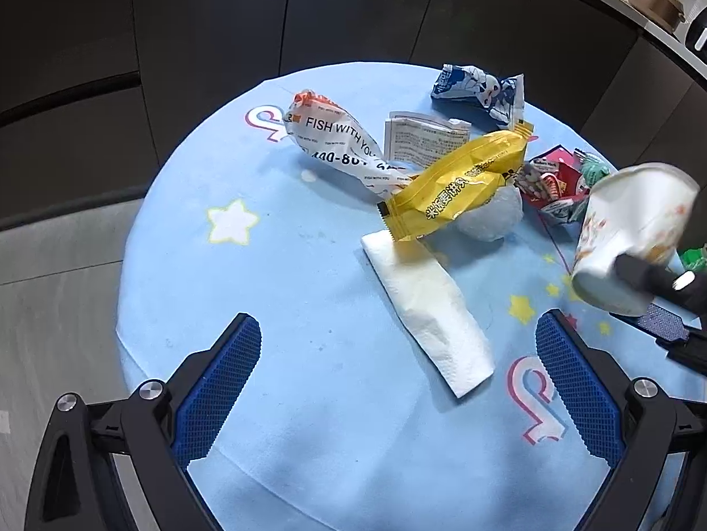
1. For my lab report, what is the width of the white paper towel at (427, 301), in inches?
That'd be about 1.6 in.
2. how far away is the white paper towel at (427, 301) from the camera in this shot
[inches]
8.1 in, roughly.
